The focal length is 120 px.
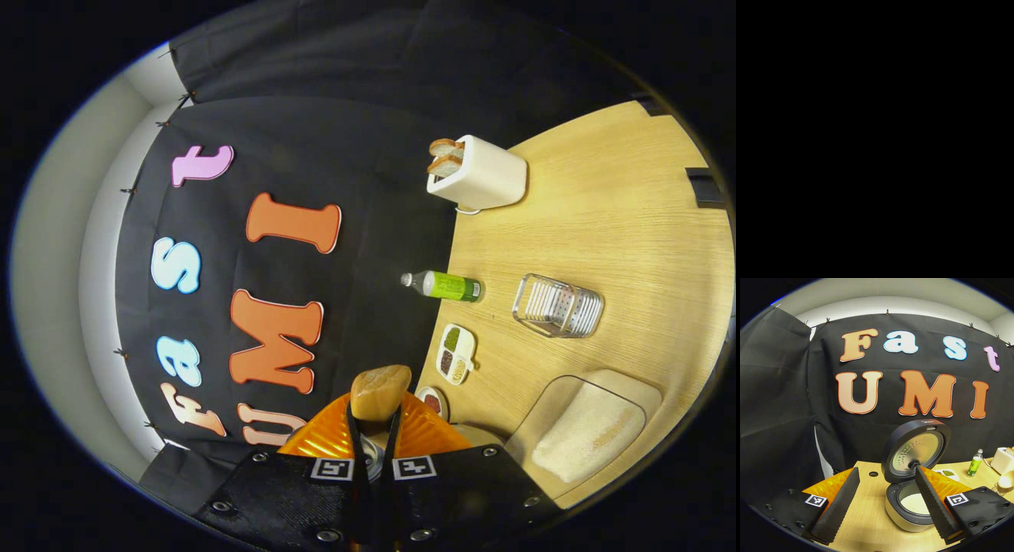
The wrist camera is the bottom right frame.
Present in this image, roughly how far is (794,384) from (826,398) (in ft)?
0.980

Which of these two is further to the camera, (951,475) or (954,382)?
(954,382)

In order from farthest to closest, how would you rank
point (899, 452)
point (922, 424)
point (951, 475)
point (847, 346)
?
point (847, 346) > point (951, 475) > point (899, 452) > point (922, 424)

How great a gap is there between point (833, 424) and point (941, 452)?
83.9cm

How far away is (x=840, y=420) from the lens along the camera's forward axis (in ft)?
2.978

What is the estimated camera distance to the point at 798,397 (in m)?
0.755

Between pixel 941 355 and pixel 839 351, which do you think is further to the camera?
pixel 839 351

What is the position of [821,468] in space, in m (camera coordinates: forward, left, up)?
(0.939, 0.522, -0.553)

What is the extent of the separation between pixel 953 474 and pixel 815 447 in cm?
104.9

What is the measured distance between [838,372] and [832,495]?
0.883m

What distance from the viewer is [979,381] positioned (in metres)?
0.617

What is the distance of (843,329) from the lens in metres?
0.755

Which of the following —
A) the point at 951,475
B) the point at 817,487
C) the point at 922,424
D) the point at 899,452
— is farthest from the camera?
the point at 951,475

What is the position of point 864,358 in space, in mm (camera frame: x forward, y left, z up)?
(757, 93, 443)

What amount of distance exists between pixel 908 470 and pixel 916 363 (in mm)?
694

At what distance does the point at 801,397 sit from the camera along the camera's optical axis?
0.788 meters

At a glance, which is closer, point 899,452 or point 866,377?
point 899,452

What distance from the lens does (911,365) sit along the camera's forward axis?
0.700m

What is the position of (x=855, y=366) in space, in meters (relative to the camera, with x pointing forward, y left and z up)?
(0.775, 0.153, 0.378)

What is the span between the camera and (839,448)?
3.390ft

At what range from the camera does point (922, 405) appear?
0.718m

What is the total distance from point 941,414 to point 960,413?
155 millimetres

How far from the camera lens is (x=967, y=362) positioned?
61.6cm
